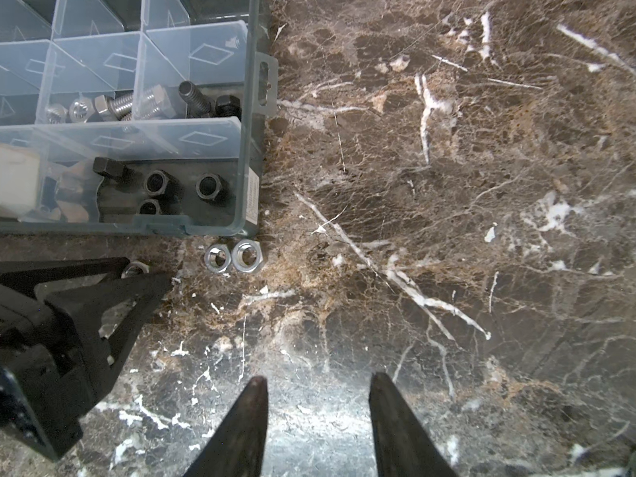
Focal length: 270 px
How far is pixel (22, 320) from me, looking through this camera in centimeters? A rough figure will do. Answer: 13 cm.
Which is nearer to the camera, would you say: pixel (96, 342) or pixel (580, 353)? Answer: It looks like pixel (96, 342) is nearer.
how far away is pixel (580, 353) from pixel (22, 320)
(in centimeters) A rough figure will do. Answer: The distance is about 32 cm.
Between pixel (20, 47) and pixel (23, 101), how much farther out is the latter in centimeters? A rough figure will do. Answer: By about 4 cm.
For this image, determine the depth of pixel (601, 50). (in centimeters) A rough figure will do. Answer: That's 20 cm.
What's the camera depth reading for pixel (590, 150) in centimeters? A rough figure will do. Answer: Pixel (590, 150) sits about 19 cm away.
